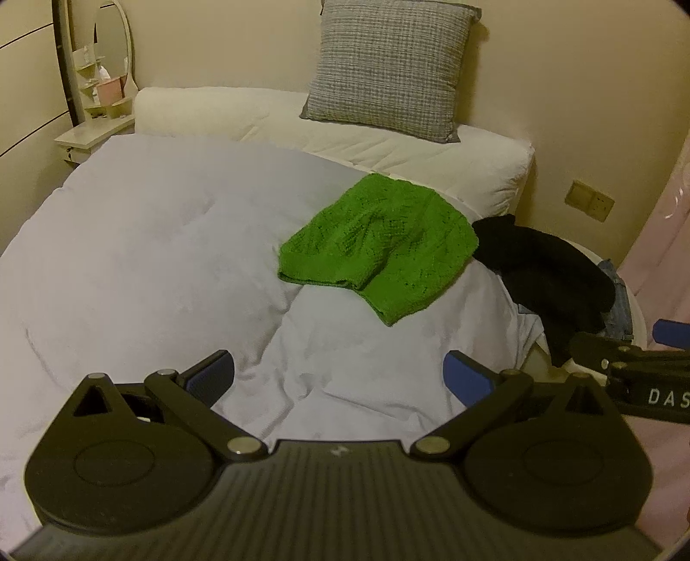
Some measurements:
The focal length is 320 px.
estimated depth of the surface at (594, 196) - 87.5 centimetres
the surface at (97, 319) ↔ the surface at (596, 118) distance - 146.4 centimetres
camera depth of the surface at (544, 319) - 60.8 centimetres
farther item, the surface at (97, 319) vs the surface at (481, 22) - the surface at (481, 22)
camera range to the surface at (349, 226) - 67.4 centimetres
